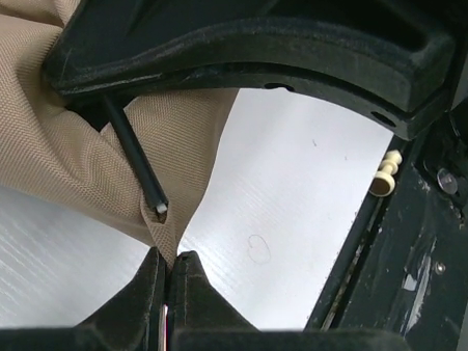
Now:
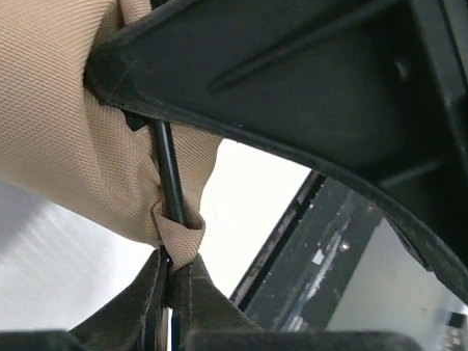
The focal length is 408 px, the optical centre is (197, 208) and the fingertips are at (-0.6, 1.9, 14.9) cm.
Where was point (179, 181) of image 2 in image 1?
[150, 169]
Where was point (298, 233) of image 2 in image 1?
[372, 258]
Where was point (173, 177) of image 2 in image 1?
[142, 164]
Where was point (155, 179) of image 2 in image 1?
[129, 172]
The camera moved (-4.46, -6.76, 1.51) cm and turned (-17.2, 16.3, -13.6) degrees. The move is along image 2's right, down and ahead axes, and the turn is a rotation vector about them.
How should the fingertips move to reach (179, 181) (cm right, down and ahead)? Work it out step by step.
Match in image 1: (150, 169)
Lens distortion: small
Corrected for the turn = (150, 169) rotated by (17.2, -16.3, 13.6) degrees = (44, 2)
Shift in y = 2 - 181 = -179 px
Pixels from centre = 2 - 208 = -206 px
Depth = (focal length * move down - pixels from centre * move ahead) / shift = (408 * (-6.76) - (-206) * 1.51) / (-179) = (-2758.08 - (-311.06)) / (-179) = -2447.02 / (-179) = 13.7 cm
Right of the camera = (x - centre x) * depth / focal length = (179 - 197) * 13.7 / 408 = -0.6 cm
Down from the camera = (y - centre y) * depth / focal length = (181 - 208) * 13.7 / 408 = -0.9 cm
Offset = (right, down, depth) - fingertips = (-0.6, -0.9, 13.7) - (-0.6, 1.9, 14.9) = (0.0, -2.8, -1.2) cm
Between the fingers? no
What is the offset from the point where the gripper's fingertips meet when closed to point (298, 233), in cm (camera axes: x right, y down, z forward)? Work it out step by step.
Match in image 1: (372, 258)
Lens distortion: small
Corrected for the turn = (372, 258) rotated by (17.2, -16.3, 13.6) degrees = (245, 160)
Shift in y = 160 - 233 = -73 px
Pixels from centre = 160 - 208 = -48 px
Depth = (focal length * move down - pixels from centre * move ahead) / shift = (408 * (-6.76) - (-48) * 1.51) / (-73) = (-2758.08 - (-72.48)) / (-73) = -2685.6 / (-73) = 36.8 cm
Right of the camera = (x - centre x) * depth / focal length = (298 - 197) * 36.8 / 408 = 9.1 cm
Down from the camera = (y - centre y) * depth / focal length = (233 - 208) * 36.8 / 408 = 2.3 cm
Offset = (right, down, depth) - fingertips = (9.1, 2.3, 36.8) - (-0.6, 1.9, 14.9) = (9.7, 0.4, 21.9) cm
Between the fingers? no
